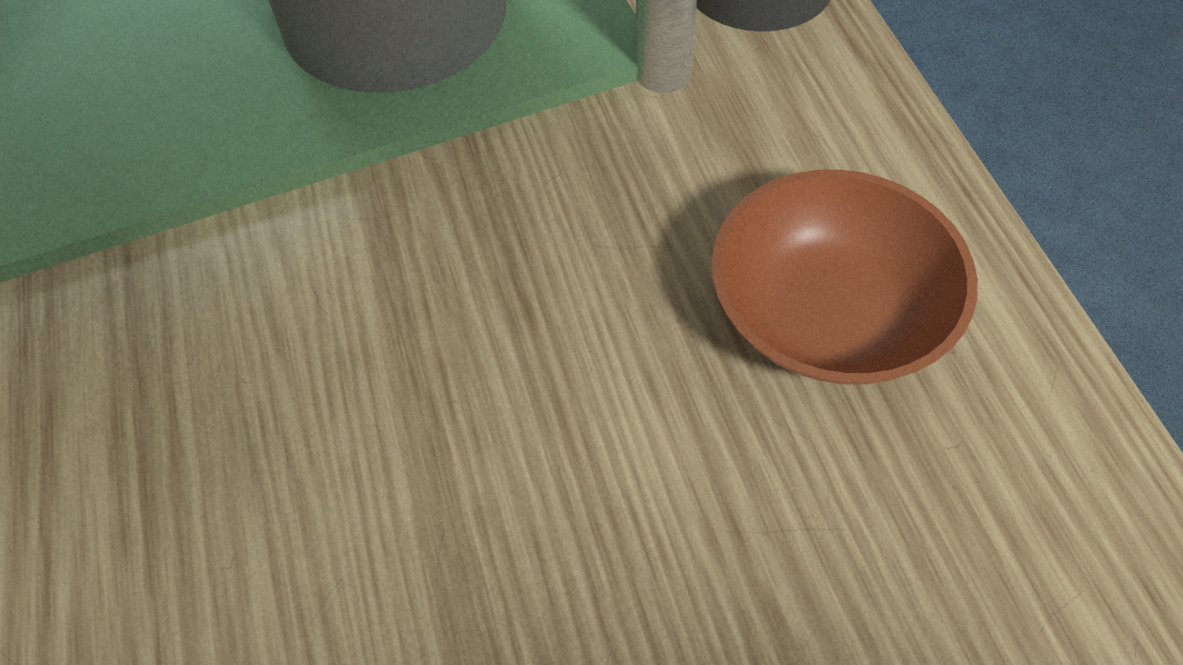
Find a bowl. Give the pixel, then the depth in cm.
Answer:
(844, 276), 32.6 cm

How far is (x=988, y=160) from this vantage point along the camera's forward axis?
5.020ft

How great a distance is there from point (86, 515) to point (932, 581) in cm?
23.8

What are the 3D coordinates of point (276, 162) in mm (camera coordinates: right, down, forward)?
(-109, -59, 355)

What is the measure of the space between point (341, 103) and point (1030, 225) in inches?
51.50

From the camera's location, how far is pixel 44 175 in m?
0.355

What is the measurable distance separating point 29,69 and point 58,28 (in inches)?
0.90

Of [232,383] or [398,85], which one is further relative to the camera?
[398,85]

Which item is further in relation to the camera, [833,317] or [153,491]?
[833,317]

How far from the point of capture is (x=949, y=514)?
0.287m

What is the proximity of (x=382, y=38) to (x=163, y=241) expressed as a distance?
10.1cm

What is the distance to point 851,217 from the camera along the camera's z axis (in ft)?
1.080

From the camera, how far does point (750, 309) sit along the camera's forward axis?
31.5cm

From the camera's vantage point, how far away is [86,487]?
29.9 centimetres

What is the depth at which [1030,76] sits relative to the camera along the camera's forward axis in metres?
1.620

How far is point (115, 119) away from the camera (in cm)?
36.8

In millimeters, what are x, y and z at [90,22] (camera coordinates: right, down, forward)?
(-193, -119, 396)

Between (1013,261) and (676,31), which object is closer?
(1013,261)
